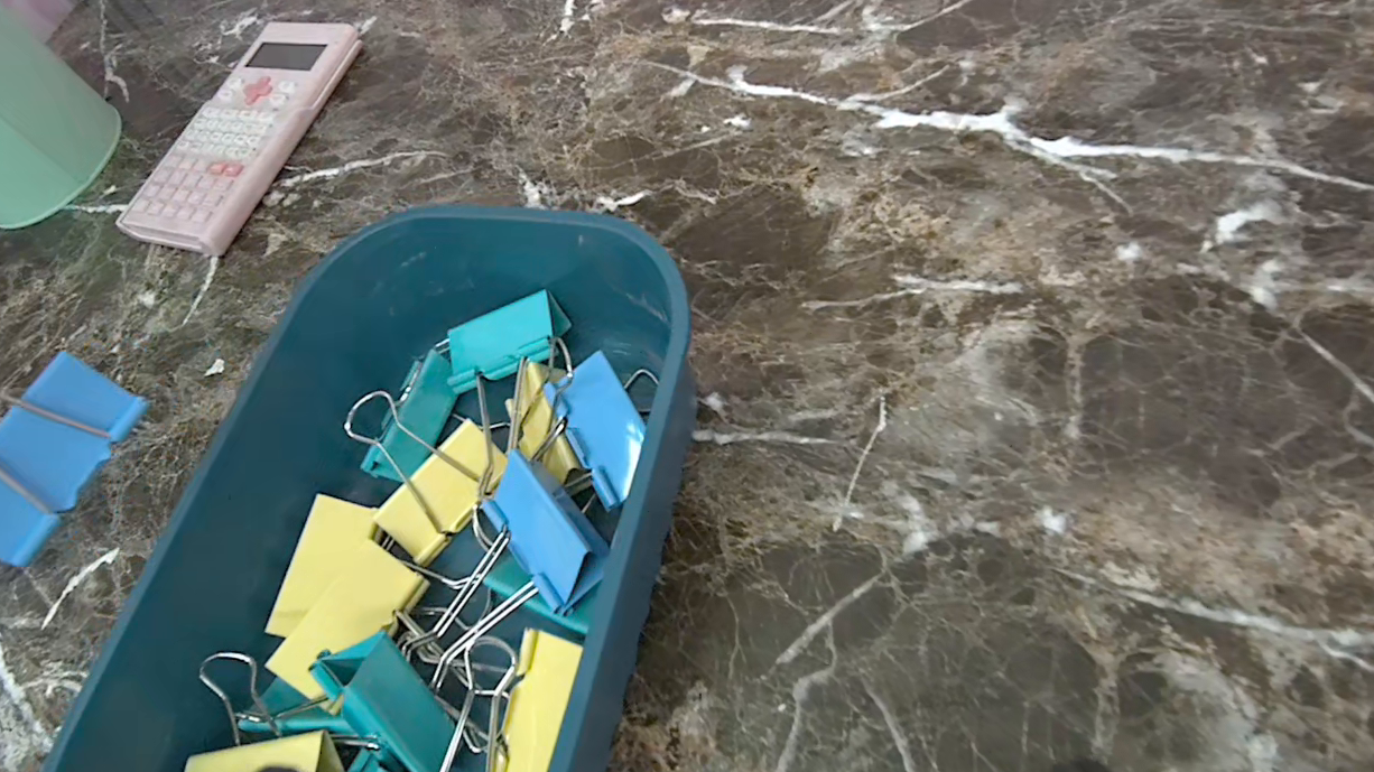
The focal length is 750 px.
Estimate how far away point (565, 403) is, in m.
0.285
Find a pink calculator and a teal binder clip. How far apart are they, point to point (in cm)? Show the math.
Pink calculator: pixel (216, 170), depth ≈ 43.6 cm
Teal binder clip: pixel (514, 334), depth ≈ 31.3 cm
Difference in the image plane ≈ 21.9 cm
Depth difference = 43.6 - 31.3 = 12.3 cm
Distance = √(difference in the image plane² + depth difference²) = √(21.9² + 12.3²) = 25.1 cm
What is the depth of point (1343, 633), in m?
0.215
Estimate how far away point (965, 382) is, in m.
0.278
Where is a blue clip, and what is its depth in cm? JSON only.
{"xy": [604, 427], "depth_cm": 27.6}
